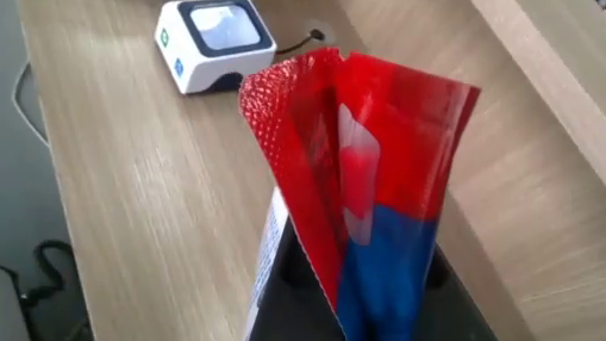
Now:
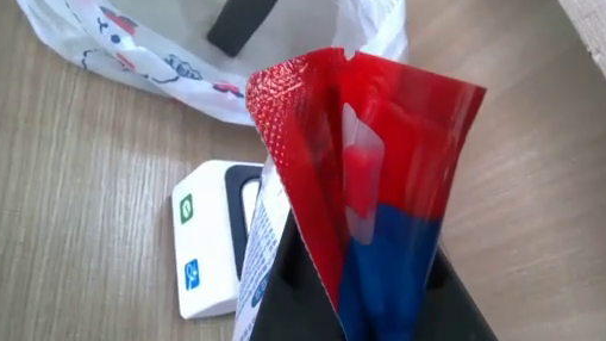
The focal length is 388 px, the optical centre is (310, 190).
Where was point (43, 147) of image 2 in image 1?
[83, 36]
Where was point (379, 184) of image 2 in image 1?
on the gripper
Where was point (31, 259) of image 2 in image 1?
[101, 86]
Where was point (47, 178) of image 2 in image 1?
[92, 51]
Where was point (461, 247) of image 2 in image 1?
[377, 53]
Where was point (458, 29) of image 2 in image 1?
out of view
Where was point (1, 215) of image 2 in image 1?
[79, 69]
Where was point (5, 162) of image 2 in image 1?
[69, 46]
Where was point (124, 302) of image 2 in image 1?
[155, 102]
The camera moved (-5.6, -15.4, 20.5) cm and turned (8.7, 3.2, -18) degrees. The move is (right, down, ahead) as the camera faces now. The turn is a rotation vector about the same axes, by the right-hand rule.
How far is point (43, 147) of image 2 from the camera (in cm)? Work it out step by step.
Same point in image 1: (83, 36)
Lens distortion: small
With the camera's turn undone = (83, 36) rotated by (-8.7, -3.2, 18) degrees = (117, 34)
Parallax in y = 34 - 147 = -113 px
Pixels from centre = 34 - 190 = -156 px
Depth = (focal length × move down - pixels from centre × move ahead) / parallax = (388 × (-15.4) - (-156) × 20.5) / (-113) = (-5975.2 - (-3198)) / (-113) = -2777.2 / (-113) = 24.6 cm
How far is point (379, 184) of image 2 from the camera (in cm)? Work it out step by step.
Same point in image 1: it moves with the camera, so can't triangulate
Estimated depth ≈ 6.2 cm
